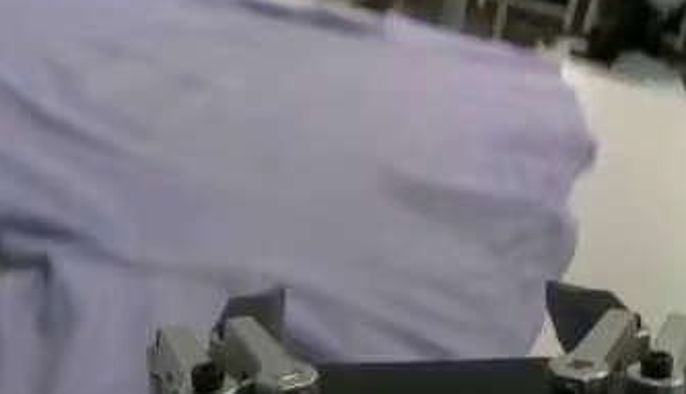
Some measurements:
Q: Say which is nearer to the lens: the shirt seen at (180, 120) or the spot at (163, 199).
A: The spot at (163, 199)
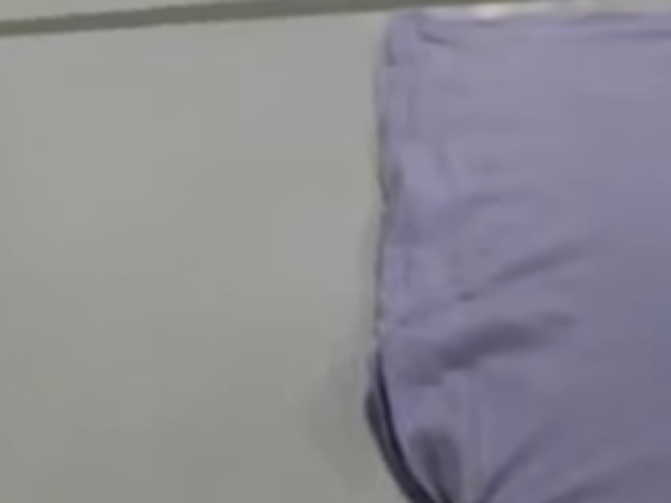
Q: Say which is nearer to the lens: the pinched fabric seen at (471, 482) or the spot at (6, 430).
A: The pinched fabric seen at (471, 482)
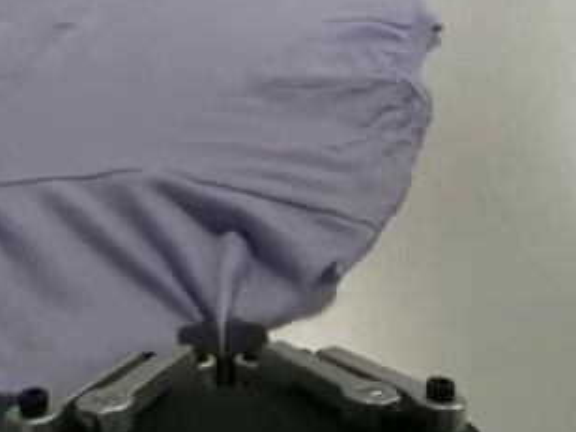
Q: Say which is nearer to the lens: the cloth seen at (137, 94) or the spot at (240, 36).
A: The cloth seen at (137, 94)
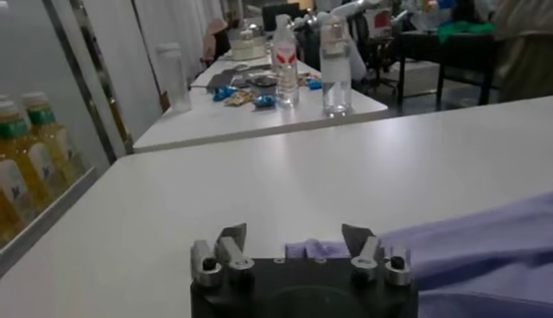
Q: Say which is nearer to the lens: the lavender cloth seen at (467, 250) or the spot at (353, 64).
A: The lavender cloth seen at (467, 250)
